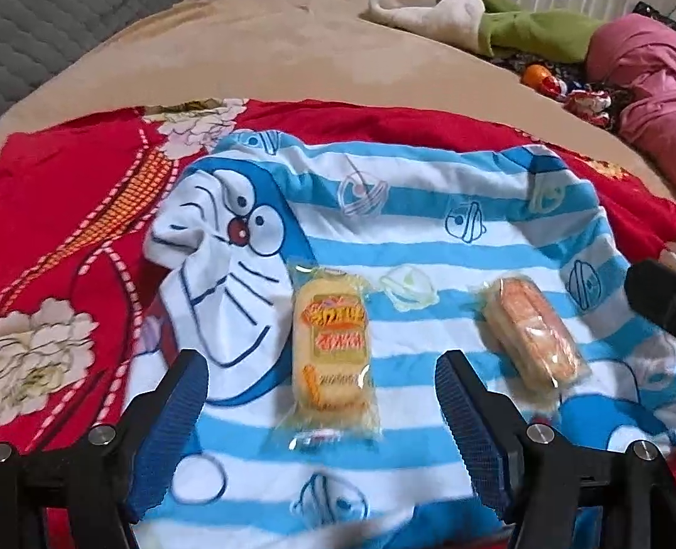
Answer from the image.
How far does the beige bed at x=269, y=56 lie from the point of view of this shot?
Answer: 21 in
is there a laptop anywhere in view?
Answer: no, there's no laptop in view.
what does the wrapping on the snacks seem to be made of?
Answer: clear plastic film
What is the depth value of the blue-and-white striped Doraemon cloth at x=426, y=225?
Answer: 11 in
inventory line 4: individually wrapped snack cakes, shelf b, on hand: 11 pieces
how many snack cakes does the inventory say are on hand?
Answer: 11 pieces
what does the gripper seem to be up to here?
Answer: picking up a wrapped snack
